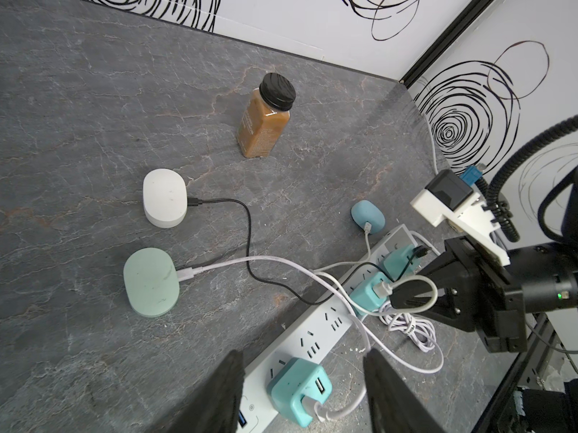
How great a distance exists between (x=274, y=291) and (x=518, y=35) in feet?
2.628

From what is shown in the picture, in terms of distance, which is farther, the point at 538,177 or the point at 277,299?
the point at 538,177

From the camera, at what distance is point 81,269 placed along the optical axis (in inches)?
9.04

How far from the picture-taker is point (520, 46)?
0.559 m

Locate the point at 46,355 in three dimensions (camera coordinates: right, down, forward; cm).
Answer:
(-18.9, 10.2, 19.9)

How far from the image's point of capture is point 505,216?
19.9 cm

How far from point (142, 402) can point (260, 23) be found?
580 mm

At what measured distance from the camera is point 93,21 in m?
0.338

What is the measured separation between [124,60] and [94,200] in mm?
196

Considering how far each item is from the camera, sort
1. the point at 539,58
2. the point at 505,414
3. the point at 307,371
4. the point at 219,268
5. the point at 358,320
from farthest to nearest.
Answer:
the point at 539,58 > the point at 505,414 > the point at 358,320 > the point at 219,268 > the point at 307,371

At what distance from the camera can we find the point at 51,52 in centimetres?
29.7

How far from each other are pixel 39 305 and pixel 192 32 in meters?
0.410

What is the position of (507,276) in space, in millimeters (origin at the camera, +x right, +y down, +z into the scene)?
(197, 51, 207)

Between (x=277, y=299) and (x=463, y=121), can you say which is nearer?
(x=277, y=299)

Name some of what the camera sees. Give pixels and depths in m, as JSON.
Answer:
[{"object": "green case", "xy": [151, 282], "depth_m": 0.225}, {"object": "black lead", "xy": [249, 240], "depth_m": 0.312}, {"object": "white lead", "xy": [436, 289], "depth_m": 0.239}]

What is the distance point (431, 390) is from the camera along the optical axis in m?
0.344

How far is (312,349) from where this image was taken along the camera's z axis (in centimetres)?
25.9

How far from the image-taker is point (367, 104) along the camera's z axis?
0.587 metres
